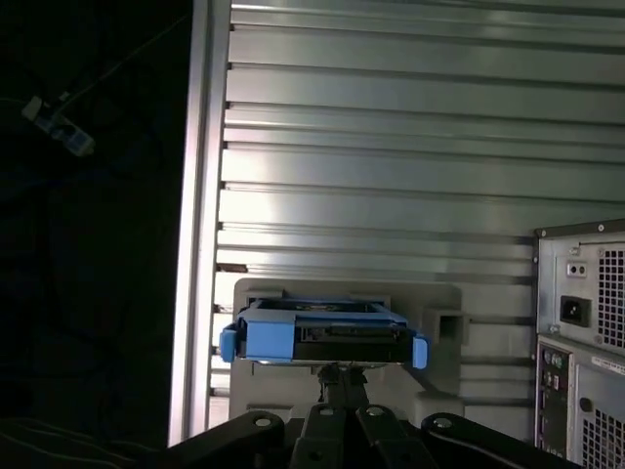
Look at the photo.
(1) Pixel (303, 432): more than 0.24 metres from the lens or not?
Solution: No.
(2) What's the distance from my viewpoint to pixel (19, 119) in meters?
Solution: I'd say 1.167 metres.
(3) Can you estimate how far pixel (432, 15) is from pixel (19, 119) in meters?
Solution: 1.290 metres
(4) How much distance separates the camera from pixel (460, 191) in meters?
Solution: Estimated at 0.380 metres.
